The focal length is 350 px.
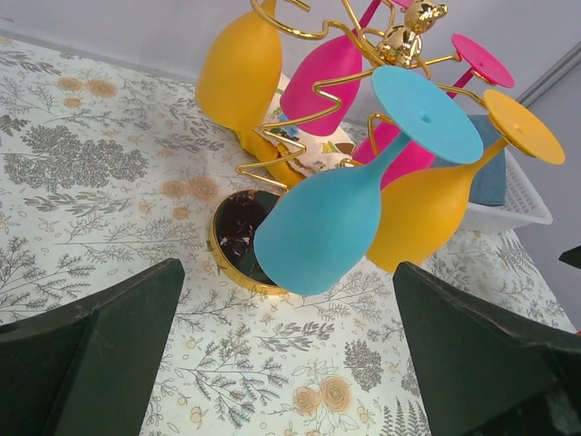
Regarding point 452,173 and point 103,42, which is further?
point 103,42

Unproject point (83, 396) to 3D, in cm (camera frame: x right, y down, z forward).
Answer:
(-4.8, 4.0, 8.1)

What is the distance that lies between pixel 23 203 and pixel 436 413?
43.6 centimetres

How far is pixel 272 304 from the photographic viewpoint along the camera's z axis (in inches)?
17.26

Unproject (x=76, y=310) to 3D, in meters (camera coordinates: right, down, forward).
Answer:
(-0.055, 0.022, 0.089)

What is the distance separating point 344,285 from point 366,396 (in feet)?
0.480

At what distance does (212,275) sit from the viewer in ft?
1.396

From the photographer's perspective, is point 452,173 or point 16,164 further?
point 16,164

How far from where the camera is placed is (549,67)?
80.3 cm

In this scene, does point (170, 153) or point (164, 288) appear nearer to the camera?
point (164, 288)

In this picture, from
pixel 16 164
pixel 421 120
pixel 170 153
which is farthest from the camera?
pixel 170 153

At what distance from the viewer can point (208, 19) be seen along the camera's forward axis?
562 mm

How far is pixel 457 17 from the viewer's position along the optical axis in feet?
2.126

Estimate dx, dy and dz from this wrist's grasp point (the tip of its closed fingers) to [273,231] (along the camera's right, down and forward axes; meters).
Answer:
(-0.011, -0.012, 0.120)

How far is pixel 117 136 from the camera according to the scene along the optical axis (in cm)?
47.9

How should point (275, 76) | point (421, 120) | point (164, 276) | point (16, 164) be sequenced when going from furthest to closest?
point (16, 164), point (275, 76), point (421, 120), point (164, 276)

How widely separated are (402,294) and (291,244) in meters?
0.126

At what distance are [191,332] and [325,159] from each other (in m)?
0.336

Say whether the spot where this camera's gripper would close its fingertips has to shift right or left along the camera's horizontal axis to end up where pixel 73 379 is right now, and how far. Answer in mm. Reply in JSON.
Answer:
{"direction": "left", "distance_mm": 44}

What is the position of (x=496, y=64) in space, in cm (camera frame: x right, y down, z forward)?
(20.1, -15.6, 34.3)

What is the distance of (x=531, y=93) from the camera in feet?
2.785

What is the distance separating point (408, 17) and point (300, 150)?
0.903 feet

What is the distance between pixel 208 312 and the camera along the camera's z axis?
1.302 ft

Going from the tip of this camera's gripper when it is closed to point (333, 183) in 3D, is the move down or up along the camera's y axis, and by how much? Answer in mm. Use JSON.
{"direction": "up", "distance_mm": 46}

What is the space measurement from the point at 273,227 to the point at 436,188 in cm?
14.0

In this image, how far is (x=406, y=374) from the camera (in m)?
0.465

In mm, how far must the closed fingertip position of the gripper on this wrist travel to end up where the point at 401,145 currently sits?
112
